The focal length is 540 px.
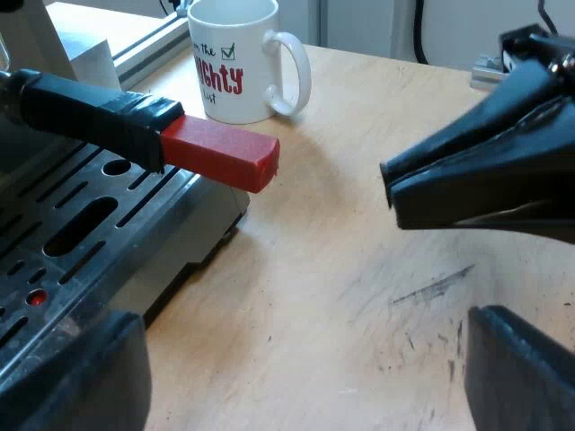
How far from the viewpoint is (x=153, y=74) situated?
1.954 feet

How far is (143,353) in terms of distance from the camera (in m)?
0.117

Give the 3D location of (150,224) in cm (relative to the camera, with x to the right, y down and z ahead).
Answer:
(-8.7, -0.3, 32.9)

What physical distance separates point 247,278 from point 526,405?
283mm

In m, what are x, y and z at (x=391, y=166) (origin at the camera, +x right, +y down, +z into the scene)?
(0.039, -0.026, 0.223)

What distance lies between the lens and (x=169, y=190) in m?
0.351

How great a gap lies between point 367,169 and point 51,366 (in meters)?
0.388

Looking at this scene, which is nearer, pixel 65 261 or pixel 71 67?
pixel 65 261

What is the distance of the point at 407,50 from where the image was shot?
129.8cm

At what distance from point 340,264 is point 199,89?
11.39 inches

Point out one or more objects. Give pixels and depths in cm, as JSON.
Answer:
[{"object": "mug", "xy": [236, 63], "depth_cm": 47.4}, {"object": "table", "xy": [359, 270], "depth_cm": 37.2}]

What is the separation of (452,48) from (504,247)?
3.329ft

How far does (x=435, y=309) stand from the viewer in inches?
13.58

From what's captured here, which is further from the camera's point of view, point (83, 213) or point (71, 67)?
point (71, 67)

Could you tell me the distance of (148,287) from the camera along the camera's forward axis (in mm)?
319

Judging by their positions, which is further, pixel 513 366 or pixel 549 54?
pixel 549 54

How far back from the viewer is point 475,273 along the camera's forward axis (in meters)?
0.366

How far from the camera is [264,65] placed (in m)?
0.483
